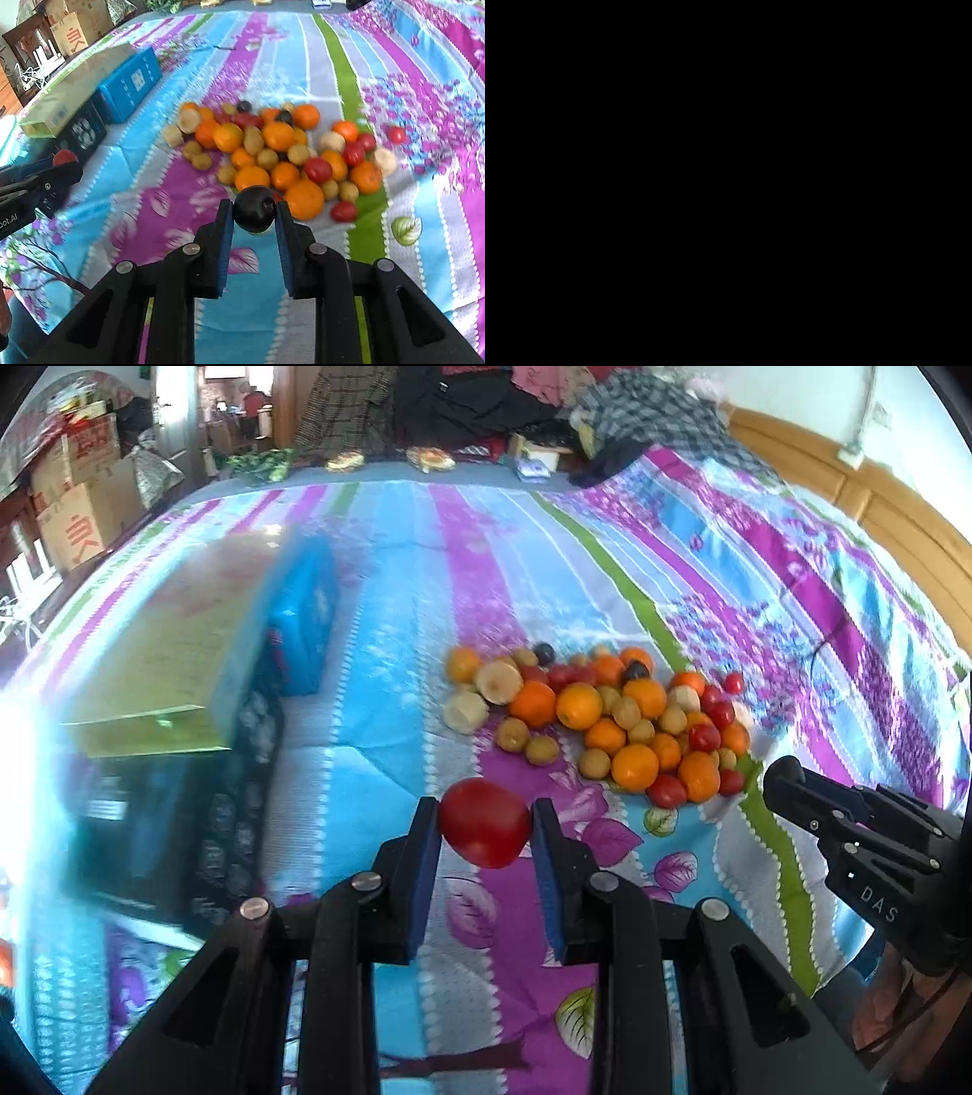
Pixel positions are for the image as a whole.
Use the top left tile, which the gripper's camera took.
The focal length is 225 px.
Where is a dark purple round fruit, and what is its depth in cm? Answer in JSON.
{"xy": [253, 212], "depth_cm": 10.9}
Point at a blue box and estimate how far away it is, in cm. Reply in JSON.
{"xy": [128, 88], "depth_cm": 36.3}
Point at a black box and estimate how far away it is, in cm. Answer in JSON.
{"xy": [85, 130], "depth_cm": 28.5}
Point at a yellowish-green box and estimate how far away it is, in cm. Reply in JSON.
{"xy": [72, 94], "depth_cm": 24.5}
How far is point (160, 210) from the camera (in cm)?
24.7
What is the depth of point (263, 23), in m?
0.694
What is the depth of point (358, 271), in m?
0.065
